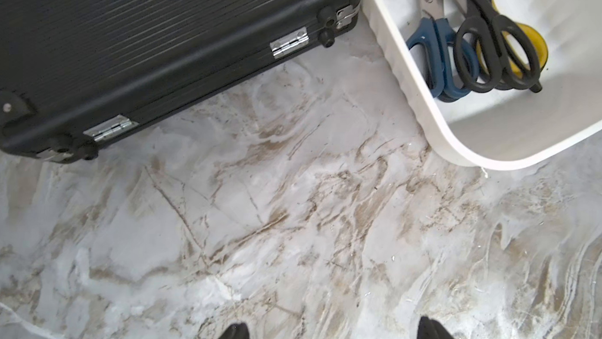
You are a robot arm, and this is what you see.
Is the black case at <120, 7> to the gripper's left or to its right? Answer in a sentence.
The black case lies to the gripper's left.

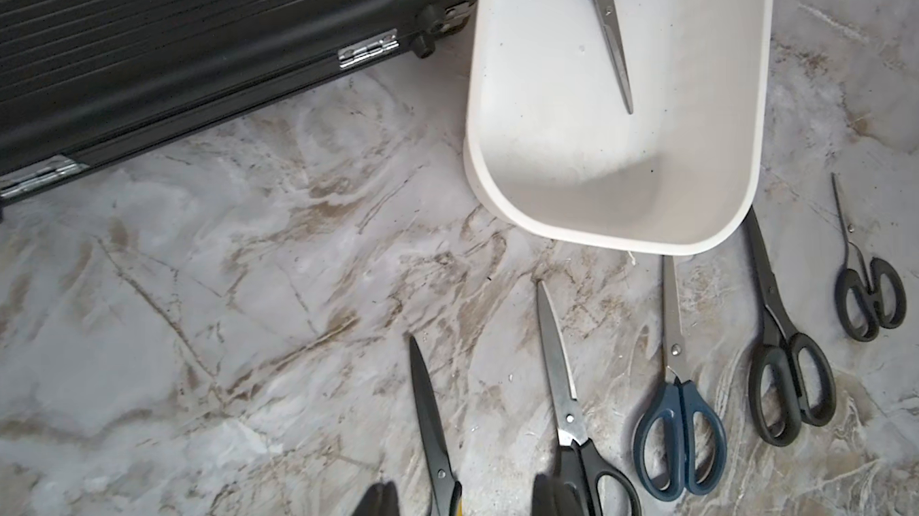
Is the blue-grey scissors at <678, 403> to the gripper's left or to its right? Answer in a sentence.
The blue-grey scissors at <678, 403> lie to the gripper's right.

